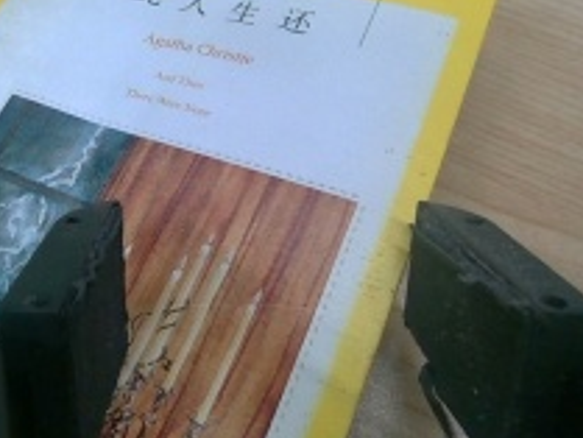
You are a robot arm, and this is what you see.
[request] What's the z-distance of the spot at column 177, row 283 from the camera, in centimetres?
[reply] The depth is 10.0 centimetres.
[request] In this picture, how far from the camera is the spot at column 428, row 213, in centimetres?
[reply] Looks like 9.4 centimetres.
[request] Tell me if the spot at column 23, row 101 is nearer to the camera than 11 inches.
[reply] Yes.
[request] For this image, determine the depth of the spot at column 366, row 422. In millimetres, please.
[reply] The depth is 116 millimetres.
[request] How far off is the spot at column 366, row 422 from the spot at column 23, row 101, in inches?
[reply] Straight line: 3.7 inches.
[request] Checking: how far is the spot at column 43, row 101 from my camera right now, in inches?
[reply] 4.7 inches from the camera.
